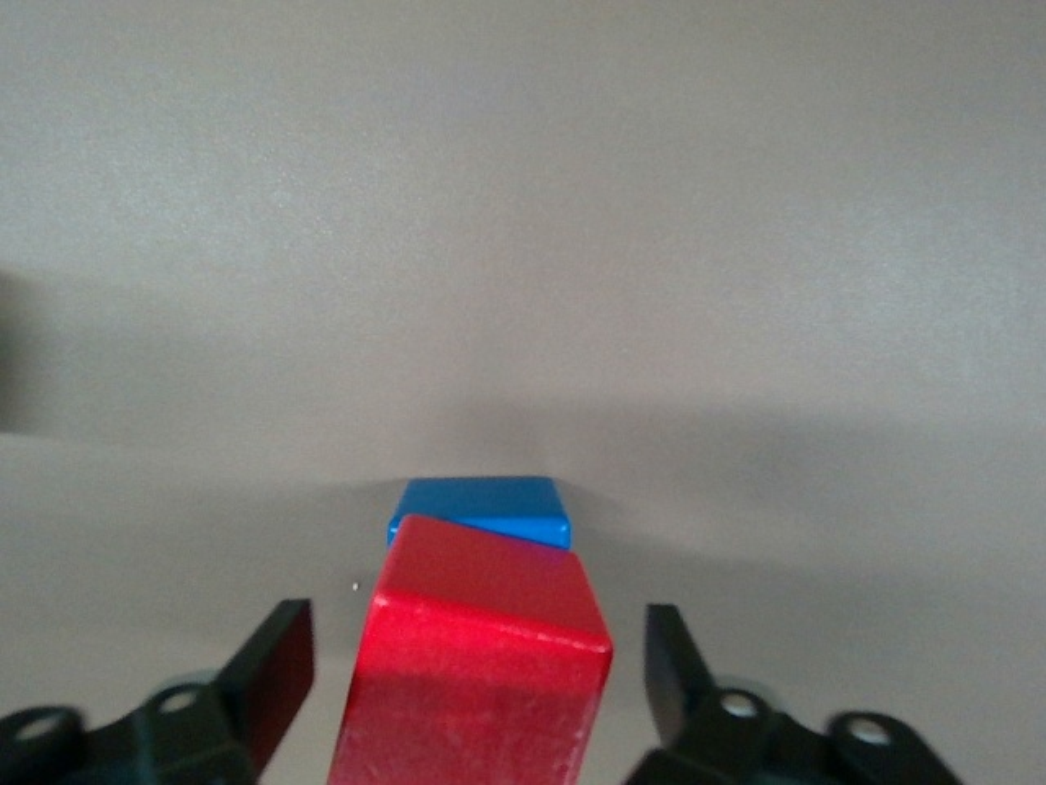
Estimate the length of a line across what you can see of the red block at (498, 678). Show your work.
Physical size ≈ 4.8 cm
Opposite edges: (361, 646), (596, 702)
Size in the image = √((596 − 361)² + (702 − 646)²) = 242 px
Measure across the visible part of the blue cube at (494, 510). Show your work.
Physical size ≈ 4.8 cm
Opposite edges: (398, 508), (565, 513)
Size in the image = √((565 − 398)² + (513 − 508)²) = 167 px
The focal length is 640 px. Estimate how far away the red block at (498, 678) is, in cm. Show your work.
Depth = focal length × physical size / size in the image = 640 × 4.8 / 242 = 12.7 cm
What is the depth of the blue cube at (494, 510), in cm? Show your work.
Depth = focal length × physical size / size in the image = 640 × 4.8 / 167 = 18.4 cm
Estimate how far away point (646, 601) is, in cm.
22.6
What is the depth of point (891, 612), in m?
0.23
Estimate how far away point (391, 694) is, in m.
0.12
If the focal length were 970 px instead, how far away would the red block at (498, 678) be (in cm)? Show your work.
Depth = focal length × physical size / size in the image = 970 × 4.8 / 242 = 19.2 cm
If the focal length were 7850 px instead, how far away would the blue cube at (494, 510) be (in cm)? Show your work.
Depth = focal length × physical size / size in the image = 7850 × 4.8 / 167 = 225.6 cm
